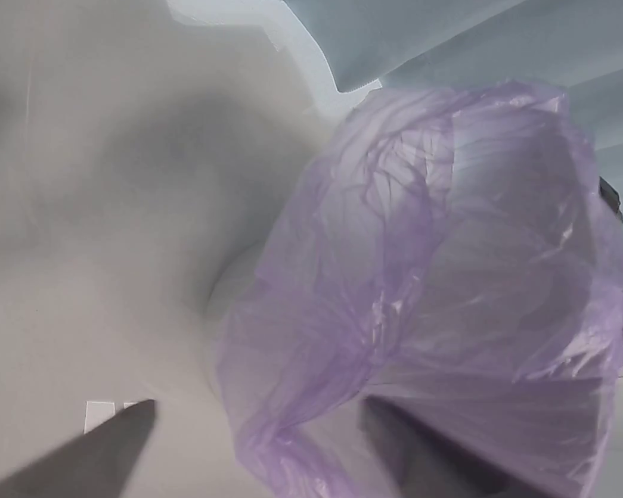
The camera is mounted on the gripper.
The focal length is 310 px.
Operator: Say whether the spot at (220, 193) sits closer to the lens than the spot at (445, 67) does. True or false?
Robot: True.
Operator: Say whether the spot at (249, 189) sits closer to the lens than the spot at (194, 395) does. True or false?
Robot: False.
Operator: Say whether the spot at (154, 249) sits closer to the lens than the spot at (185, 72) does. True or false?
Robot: True.
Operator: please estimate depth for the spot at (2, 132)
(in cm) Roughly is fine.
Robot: 14 centimeters.
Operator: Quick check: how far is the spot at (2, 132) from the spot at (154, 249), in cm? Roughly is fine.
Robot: 15 centimeters.
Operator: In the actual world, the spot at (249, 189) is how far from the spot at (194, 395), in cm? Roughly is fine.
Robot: 20 centimeters.
